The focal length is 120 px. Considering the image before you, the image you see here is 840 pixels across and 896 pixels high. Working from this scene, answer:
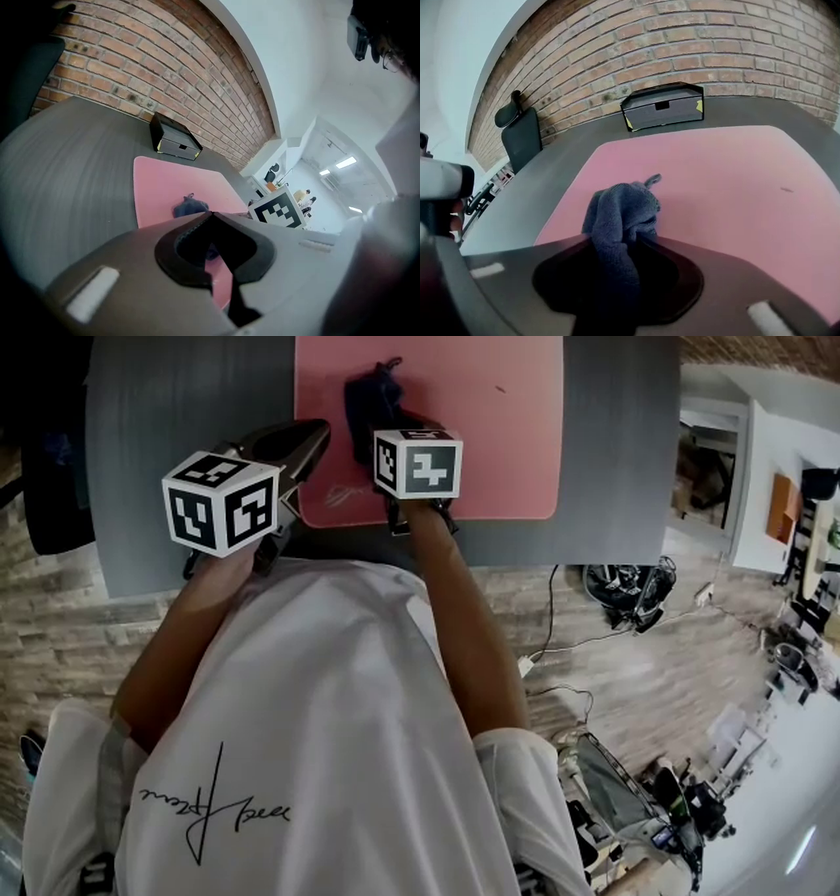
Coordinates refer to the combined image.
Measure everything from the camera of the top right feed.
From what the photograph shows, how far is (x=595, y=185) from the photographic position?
0.616ft

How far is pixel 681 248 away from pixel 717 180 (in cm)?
10.9

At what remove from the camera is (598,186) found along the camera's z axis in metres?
0.184

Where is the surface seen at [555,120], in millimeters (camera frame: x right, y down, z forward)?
(-467, -305, 658)

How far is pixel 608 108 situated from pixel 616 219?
22.98 inches

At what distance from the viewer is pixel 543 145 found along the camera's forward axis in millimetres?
818

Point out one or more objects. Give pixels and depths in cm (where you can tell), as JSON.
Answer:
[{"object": "black box", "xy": [662, 105], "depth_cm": 27.0}, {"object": "dark chair", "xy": [522, 141], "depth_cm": 61.1}, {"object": "brick wall", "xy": [684, 38]}, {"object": "small dark fleck", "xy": [786, 189]}, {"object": "dark blue-grey cloth", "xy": [622, 209], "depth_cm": 9.9}]

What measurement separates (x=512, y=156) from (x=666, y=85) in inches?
42.84

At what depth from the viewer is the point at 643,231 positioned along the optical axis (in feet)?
0.303

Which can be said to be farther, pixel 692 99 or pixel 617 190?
pixel 692 99

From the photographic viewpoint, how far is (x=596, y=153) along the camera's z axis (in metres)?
0.275

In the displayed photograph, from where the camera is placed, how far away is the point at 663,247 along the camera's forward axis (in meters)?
0.065

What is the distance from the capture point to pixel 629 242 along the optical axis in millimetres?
84

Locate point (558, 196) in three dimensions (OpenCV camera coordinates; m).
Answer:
(-0.128, 0.051, 0.192)

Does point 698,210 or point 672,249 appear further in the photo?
point 698,210

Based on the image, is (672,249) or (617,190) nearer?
(672,249)

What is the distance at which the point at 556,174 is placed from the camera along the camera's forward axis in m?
0.258
